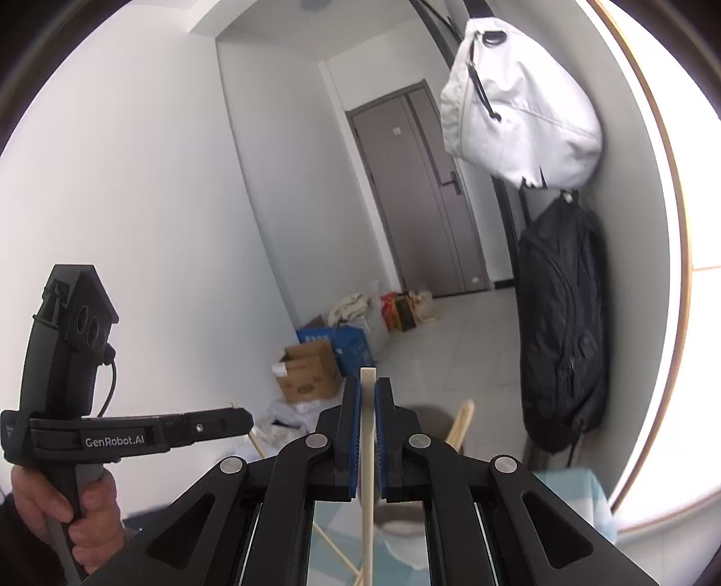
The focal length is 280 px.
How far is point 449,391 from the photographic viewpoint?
1.210 meters

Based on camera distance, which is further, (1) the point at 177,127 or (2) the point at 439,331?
(2) the point at 439,331

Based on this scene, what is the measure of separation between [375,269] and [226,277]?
1.508 meters

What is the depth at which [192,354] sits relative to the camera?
948 mm

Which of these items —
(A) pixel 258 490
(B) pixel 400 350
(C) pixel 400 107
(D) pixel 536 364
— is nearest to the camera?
(A) pixel 258 490

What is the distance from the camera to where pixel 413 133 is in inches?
81.73

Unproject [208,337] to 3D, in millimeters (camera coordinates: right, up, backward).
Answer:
(-670, -103, -1030)

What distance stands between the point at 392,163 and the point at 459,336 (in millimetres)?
1663

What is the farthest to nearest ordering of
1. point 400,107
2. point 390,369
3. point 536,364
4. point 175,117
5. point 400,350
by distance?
point 400,107
point 400,350
point 390,369
point 175,117
point 536,364

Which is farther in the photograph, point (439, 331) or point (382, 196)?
point (382, 196)

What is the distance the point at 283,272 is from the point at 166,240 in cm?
70.3

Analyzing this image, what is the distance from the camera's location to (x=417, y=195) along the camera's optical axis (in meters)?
2.315

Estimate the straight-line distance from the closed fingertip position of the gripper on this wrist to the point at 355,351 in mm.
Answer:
1364

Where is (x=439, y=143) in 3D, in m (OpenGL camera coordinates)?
(0.611, 1.461, -2.021)

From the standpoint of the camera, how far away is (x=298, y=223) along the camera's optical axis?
164.3 centimetres

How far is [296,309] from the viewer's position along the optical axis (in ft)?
5.088

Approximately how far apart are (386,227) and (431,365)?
1538 mm

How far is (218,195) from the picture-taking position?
110.7 cm

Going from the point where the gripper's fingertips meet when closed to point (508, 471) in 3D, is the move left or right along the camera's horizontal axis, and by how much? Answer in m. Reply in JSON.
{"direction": "right", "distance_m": 0.039}

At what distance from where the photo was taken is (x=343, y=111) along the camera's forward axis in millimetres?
2193

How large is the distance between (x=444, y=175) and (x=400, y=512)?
8.009 ft

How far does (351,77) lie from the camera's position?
2019 mm

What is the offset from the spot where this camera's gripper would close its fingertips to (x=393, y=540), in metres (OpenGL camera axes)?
(0.023, -0.186, -0.075)

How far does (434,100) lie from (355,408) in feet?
8.645

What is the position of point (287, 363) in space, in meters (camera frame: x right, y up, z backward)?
(-0.365, -0.225, -1.202)

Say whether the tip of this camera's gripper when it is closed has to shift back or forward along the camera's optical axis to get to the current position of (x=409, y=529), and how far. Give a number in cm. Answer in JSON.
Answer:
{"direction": "forward", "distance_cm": 7.2}

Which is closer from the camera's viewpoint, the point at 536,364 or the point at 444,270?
the point at 536,364
